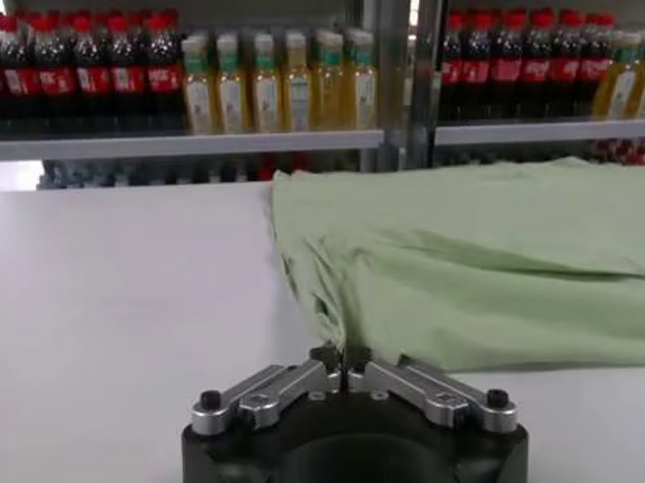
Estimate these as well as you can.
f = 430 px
1. Camera-to-spot at pixel (42,293) range?
A) 84 mm B) 276 mm C) 153 mm
B
2. Camera-to-shirt at (523,251) range?
A) 558 mm B) 1790 mm C) 311 mm D) 999 mm
C
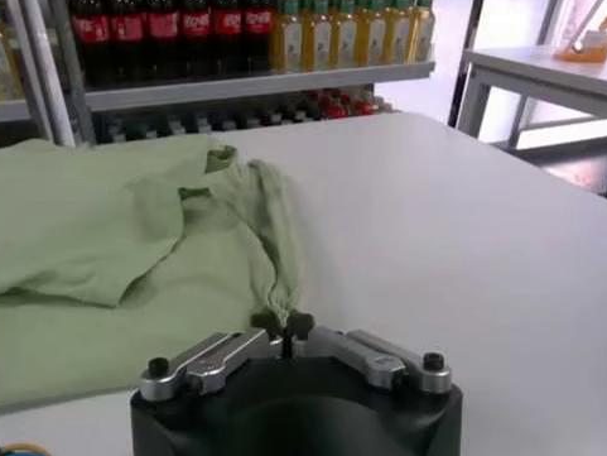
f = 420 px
3. Camera-to-shirt at (54,246) range?
A) 779 mm B) 296 mm C) 480 mm
B
4. Camera-to-spot at pixel (355,70) range?
A) 653 mm B) 1074 mm C) 1766 mm
B
